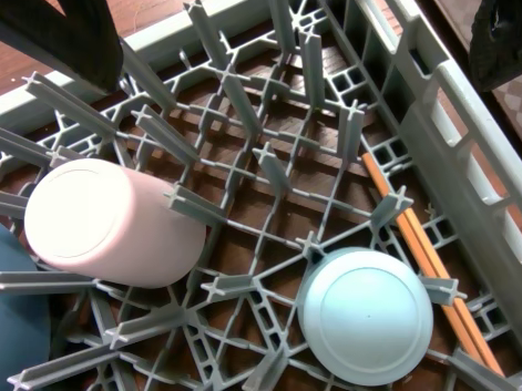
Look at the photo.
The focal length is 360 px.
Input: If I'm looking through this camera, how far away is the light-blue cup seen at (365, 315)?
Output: ~15.5 cm.
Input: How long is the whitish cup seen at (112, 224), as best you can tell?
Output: ~10.0 cm.
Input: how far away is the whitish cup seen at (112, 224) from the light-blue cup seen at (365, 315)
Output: ~12.5 cm.
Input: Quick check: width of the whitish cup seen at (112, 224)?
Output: ~6.0 cm.
